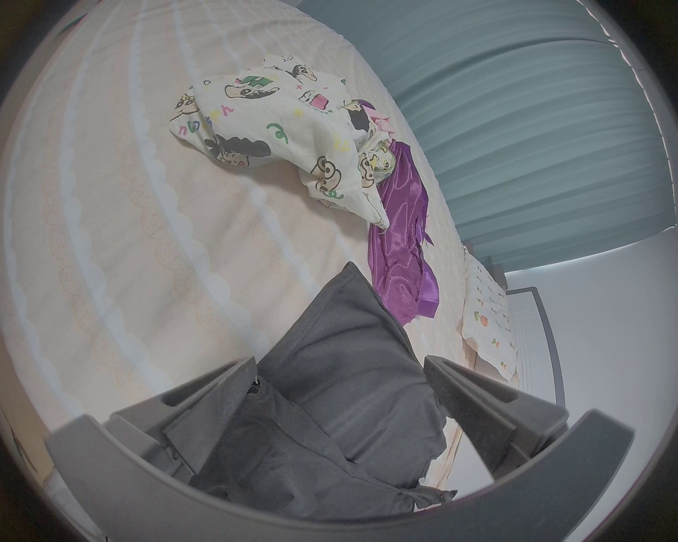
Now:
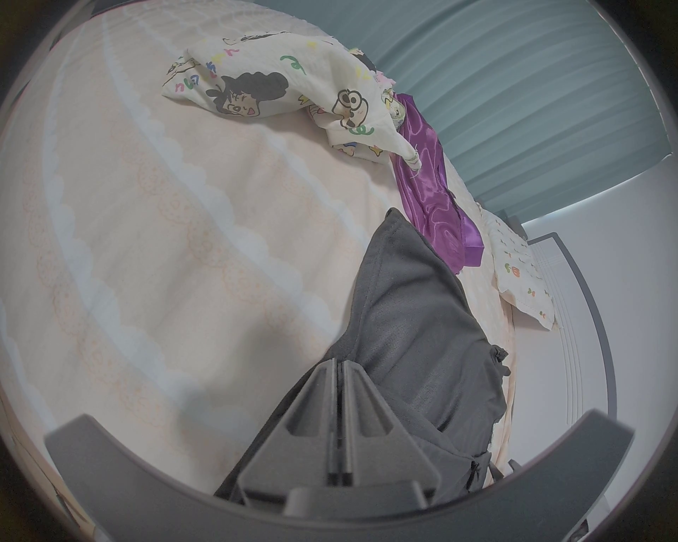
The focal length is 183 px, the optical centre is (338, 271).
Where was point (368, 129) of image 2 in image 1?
[338, 195]
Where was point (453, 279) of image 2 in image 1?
[398, 329]
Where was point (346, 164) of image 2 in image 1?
[318, 216]
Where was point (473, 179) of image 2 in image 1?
[465, 223]
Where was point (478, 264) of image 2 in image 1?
[432, 316]
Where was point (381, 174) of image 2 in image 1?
[353, 225]
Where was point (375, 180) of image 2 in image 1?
[344, 232]
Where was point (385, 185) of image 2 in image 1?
[353, 237]
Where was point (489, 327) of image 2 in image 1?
hidden
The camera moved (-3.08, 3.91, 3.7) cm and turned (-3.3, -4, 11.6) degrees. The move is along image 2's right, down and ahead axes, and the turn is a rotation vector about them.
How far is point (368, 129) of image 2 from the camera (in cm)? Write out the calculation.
Same point in image 1: (338, 195)
Lens distortion: too large to triangulate
Depth by eye: about 13.8 cm
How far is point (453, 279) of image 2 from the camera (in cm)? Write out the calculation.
Same point in image 1: (398, 329)
Lens distortion: too large to triangulate
Depth by eye: about 21.3 cm
